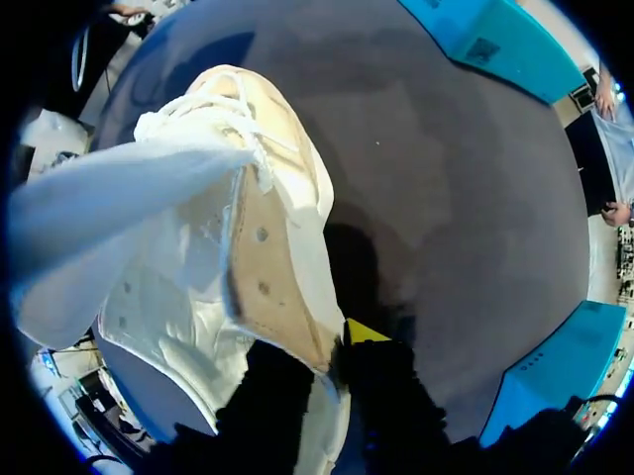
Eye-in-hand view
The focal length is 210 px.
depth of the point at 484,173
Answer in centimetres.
15.7
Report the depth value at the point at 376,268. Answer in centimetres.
15.6
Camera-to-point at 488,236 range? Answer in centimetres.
15.6
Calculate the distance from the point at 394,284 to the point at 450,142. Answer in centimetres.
14.2
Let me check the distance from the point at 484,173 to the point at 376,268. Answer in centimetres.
14.7
